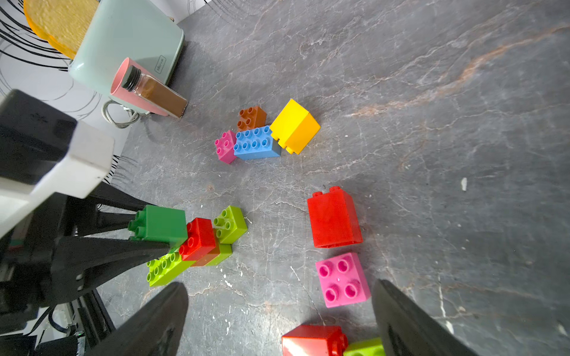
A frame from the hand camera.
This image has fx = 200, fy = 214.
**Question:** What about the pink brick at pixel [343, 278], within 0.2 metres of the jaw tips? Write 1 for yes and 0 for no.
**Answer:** 1

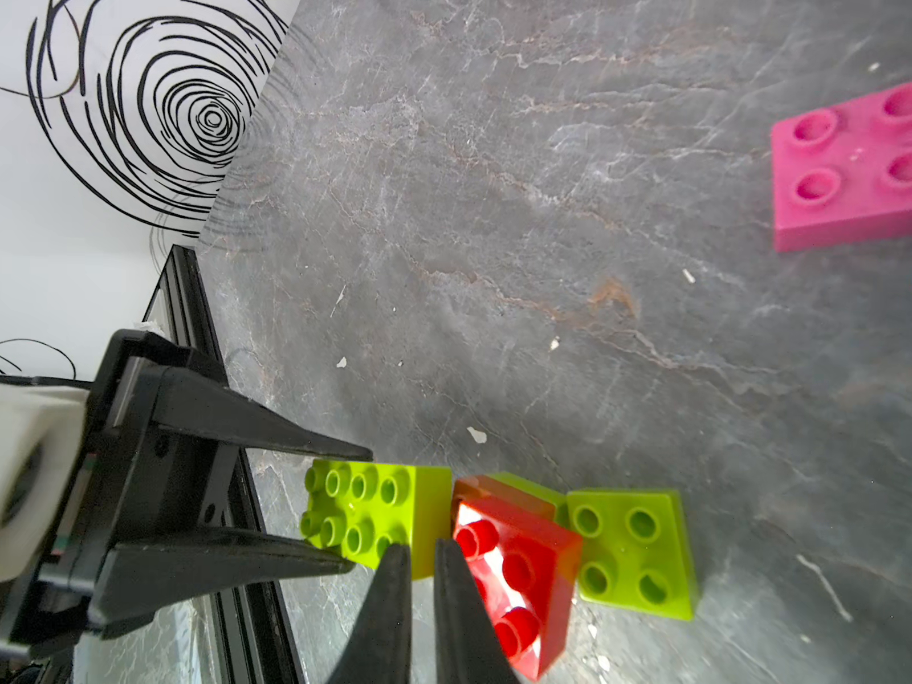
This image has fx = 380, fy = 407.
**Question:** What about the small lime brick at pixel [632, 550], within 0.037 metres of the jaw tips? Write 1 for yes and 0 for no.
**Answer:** 0

